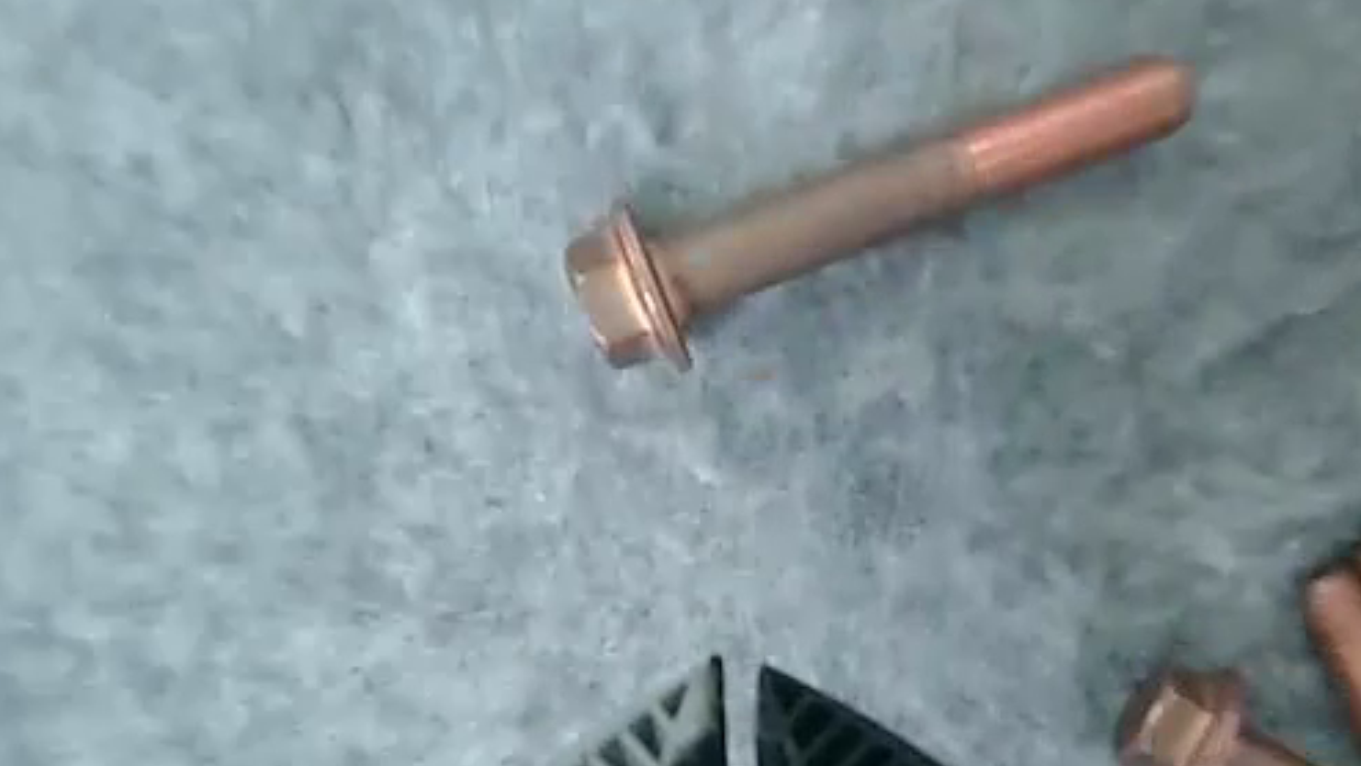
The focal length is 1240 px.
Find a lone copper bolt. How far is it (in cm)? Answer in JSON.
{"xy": [866, 185], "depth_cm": 13.9}
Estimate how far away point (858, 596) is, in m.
0.159
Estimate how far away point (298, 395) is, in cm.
14.9
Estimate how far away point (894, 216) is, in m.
0.140
